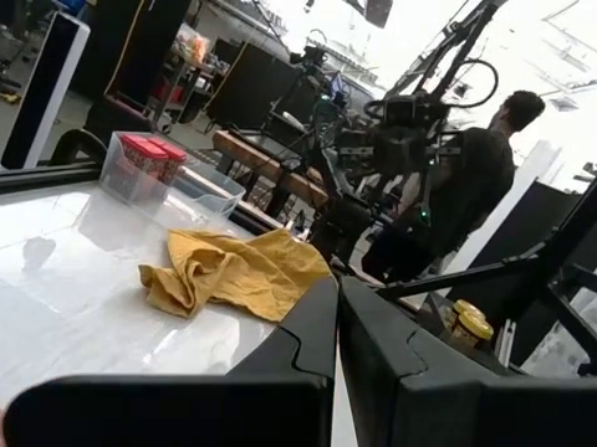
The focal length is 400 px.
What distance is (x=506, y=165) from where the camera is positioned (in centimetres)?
210.4

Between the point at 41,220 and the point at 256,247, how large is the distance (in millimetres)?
297

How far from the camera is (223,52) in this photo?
450.6cm

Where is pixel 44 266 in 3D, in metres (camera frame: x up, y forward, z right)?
(-0.040, 0.377, -0.238)

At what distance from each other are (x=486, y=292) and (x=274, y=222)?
1.456 ft

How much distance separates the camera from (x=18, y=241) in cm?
39.0

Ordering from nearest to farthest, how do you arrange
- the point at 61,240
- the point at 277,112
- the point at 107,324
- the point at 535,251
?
1. the point at 107,324
2. the point at 61,240
3. the point at 535,251
4. the point at 277,112

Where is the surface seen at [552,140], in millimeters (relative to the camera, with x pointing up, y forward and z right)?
(834, 4007, 2565)

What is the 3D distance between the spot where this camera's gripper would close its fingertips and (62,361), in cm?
27.4

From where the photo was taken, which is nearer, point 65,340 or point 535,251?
point 65,340

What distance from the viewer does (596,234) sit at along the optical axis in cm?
289.6

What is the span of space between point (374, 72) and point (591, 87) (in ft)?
6.91

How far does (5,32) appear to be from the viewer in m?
3.72

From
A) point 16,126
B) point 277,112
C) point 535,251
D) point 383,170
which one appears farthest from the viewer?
point 277,112

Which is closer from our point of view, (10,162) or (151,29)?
(10,162)

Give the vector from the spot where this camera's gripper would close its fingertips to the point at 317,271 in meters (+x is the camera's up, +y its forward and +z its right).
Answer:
(-0.057, 0.537, 0.020)

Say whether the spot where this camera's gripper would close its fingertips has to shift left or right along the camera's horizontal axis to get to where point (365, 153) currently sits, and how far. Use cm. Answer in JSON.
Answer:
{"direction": "right", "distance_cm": 8.9}

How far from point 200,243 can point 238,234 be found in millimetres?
211

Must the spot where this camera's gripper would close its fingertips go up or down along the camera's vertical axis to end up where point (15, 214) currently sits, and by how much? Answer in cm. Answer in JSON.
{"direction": "up", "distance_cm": 3.0}

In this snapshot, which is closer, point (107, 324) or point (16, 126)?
point (107, 324)

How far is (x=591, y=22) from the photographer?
3.49 metres

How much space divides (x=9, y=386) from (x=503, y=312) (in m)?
0.75

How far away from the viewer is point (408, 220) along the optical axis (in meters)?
2.12

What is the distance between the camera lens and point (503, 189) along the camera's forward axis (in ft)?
7.06

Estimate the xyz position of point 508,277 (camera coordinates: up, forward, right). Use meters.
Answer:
(-0.102, 0.748, 0.394)

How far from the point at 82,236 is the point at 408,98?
1.560ft

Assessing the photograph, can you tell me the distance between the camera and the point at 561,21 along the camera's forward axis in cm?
369.7
